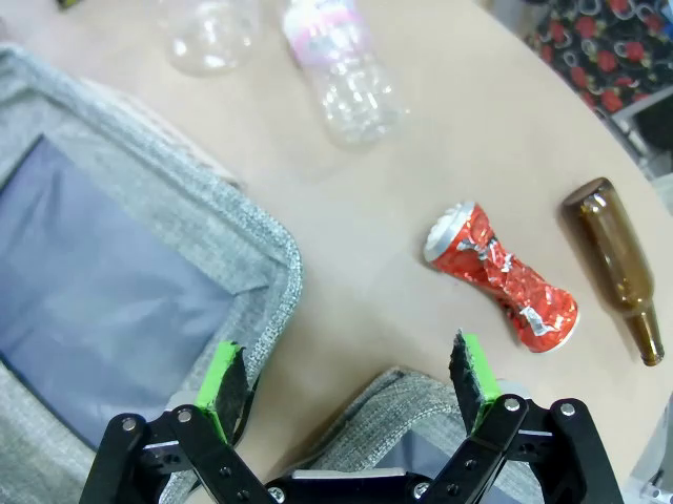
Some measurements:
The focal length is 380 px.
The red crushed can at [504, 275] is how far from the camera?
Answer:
23.2 cm
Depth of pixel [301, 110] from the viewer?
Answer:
27.1 cm
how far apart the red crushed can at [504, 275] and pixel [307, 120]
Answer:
17.7 cm
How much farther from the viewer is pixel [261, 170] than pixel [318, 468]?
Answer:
5.6 cm
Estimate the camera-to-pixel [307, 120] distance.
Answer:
27.1 cm
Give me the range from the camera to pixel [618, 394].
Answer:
29.6 cm
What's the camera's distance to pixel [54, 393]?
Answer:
21.7 cm
